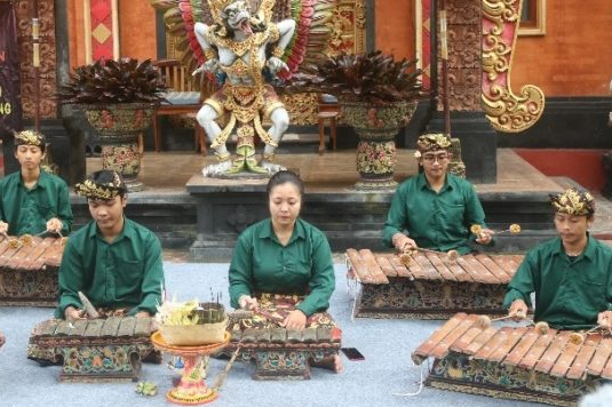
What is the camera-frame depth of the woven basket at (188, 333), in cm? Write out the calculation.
Opposite edges: (160, 335), (227, 331)
Physical span across the view ~ 30.2 cm
Apparent span = sqrt((227 - 160)**2 + (335 - 331)**2) = 67 px
Focal length ~ 1080 px
Distance from the camera = focal length * physical span / apparent span = 1080 * 30.2 / 67 = 486.8 cm
